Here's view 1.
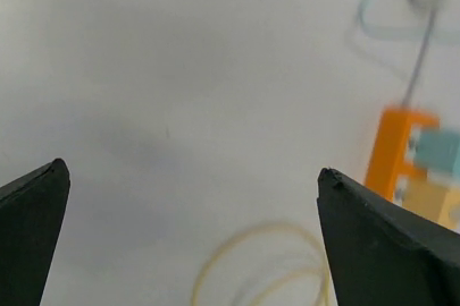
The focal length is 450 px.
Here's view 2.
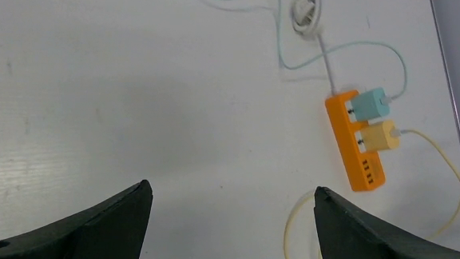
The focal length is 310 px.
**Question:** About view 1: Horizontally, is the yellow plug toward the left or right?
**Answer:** right

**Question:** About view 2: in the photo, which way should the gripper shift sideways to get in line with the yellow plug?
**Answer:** right

